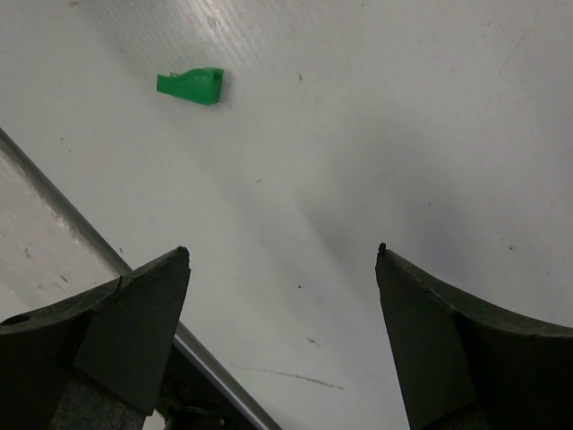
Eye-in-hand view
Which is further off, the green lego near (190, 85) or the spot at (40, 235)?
the spot at (40, 235)
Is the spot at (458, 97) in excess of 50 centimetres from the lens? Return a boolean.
false
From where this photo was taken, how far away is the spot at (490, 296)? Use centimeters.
23.2 centimetres
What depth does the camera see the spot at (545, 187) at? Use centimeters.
19.6 centimetres
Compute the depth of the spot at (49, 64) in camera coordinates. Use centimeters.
21.7 centimetres
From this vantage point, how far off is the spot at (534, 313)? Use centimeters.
23.1 centimetres
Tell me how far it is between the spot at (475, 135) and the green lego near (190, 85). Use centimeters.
15.9 centimetres
